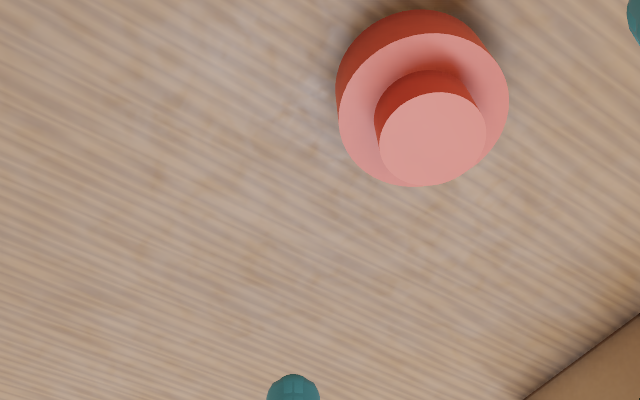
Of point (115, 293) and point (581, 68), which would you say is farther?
point (115, 293)

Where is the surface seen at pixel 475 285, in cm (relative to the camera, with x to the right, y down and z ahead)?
(15.7, 8.6, 56.4)

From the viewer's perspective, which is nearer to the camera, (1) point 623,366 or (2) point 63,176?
(2) point 63,176

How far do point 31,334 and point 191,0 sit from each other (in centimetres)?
40.6

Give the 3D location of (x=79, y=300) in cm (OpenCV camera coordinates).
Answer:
(-24.2, 10.1, 56.2)

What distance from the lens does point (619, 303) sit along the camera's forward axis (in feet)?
1.917

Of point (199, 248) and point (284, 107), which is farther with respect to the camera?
point (199, 248)

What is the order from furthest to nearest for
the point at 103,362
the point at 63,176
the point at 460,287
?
the point at 103,362 > the point at 460,287 > the point at 63,176

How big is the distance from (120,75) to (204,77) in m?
0.063

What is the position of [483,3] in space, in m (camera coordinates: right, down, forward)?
(0.117, -0.140, 0.399)

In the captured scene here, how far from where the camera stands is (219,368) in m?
0.630

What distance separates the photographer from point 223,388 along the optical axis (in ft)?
2.138

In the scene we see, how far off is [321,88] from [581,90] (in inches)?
8.09

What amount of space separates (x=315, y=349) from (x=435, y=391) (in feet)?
0.539

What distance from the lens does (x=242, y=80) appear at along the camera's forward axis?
428mm

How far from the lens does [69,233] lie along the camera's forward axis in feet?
1.678

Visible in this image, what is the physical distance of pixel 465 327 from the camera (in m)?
0.600

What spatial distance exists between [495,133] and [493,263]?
18.5 centimetres

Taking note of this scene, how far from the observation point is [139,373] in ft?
2.072

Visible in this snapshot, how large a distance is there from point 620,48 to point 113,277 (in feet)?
1.590

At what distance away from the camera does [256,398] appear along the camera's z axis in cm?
66.5

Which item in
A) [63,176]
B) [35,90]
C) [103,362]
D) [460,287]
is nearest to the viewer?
[35,90]

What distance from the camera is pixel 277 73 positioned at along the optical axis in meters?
0.426
